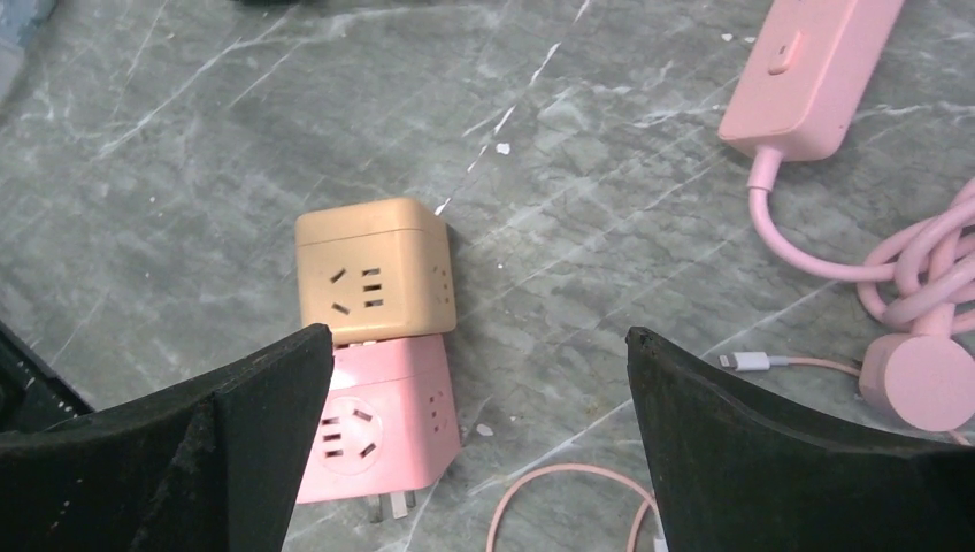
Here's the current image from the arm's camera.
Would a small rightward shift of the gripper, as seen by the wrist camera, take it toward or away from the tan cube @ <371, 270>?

Away from.

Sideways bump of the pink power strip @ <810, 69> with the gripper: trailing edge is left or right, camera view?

Left.

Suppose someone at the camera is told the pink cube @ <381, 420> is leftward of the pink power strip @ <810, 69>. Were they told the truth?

Yes.

